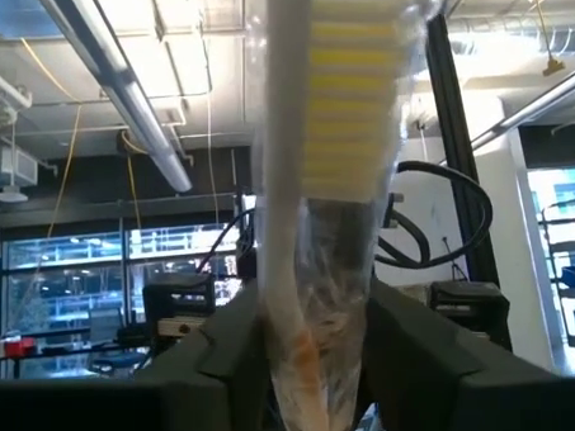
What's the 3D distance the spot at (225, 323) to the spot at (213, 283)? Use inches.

5.9

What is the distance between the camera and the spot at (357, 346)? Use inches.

3.8

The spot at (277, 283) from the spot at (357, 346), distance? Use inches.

1.0

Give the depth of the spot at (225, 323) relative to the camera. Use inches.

3.0

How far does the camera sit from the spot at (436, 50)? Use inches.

28.5

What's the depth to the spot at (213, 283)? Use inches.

8.7

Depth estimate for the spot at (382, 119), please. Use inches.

3.1

